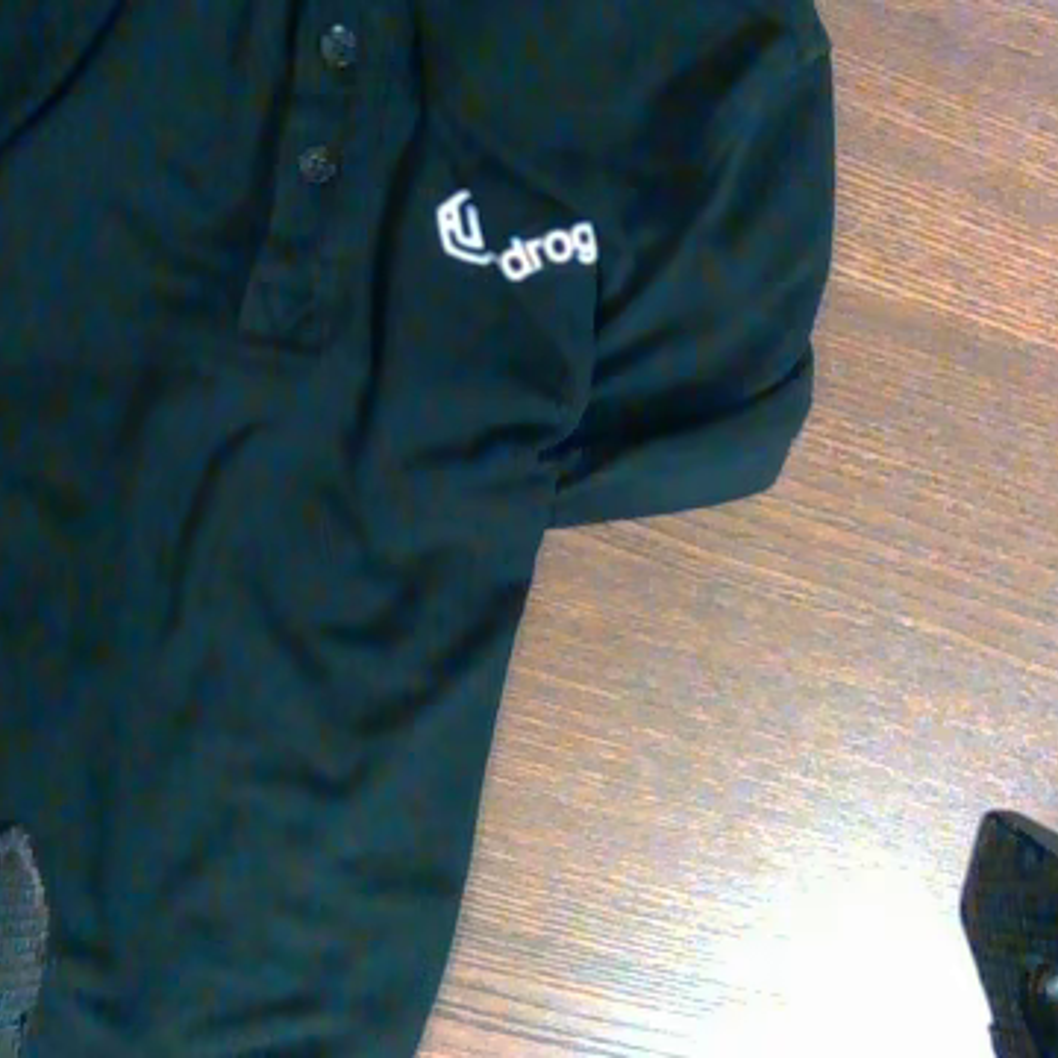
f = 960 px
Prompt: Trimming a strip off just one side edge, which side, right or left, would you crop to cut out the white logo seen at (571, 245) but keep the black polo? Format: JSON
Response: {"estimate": "right"}

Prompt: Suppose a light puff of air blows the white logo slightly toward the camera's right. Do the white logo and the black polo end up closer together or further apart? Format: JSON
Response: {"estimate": "further apart"}

